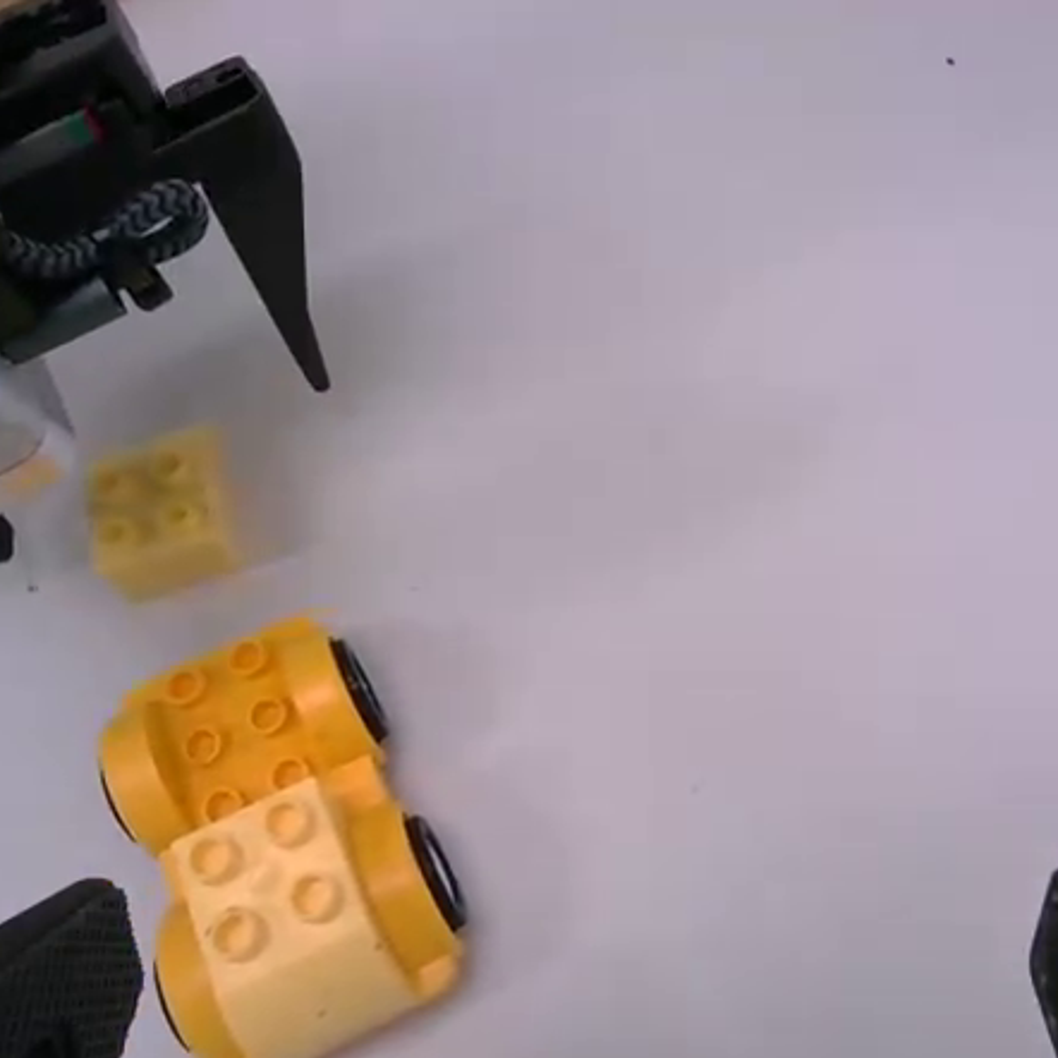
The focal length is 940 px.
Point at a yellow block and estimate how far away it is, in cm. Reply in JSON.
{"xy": [168, 513], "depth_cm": 24.5}
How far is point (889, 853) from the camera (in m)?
0.218
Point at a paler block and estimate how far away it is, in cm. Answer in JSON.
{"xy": [288, 920], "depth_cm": 17.8}
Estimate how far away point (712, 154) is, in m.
0.320
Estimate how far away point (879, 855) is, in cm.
21.7
